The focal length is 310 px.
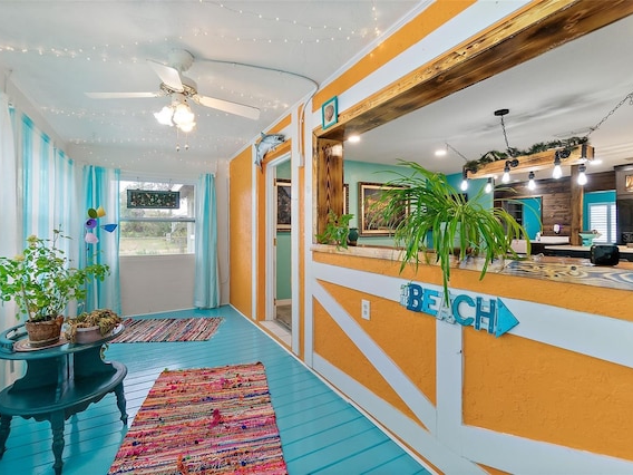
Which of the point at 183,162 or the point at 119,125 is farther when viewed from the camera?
the point at 183,162

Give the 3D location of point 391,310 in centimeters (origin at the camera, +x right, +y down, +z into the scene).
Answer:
(45, 44, 189)

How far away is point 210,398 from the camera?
2.19m

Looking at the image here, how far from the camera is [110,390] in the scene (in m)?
1.82

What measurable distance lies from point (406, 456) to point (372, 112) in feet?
6.68

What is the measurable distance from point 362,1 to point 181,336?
11.6 feet

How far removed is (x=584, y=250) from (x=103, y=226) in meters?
6.16

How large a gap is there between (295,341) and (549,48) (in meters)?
2.68

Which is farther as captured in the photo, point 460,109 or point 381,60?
point 460,109

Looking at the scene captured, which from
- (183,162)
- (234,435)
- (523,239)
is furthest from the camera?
(183,162)

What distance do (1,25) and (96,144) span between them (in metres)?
2.70

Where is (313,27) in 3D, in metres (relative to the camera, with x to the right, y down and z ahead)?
(-0.02, -1.24, 1.82)

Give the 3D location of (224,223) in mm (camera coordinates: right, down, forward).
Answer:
(-1533, -229, 5052)

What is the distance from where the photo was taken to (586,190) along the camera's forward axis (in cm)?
597

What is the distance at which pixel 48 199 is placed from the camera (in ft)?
9.34

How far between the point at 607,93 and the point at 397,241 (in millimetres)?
2532

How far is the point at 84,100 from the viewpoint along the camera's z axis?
2.79 metres

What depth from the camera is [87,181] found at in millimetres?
4040

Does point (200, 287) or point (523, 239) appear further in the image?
point (200, 287)

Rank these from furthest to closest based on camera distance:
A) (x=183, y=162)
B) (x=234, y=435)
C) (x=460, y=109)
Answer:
(x=183, y=162), (x=460, y=109), (x=234, y=435)

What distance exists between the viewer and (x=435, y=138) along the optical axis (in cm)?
385

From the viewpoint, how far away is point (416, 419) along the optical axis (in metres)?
1.72

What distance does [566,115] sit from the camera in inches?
122
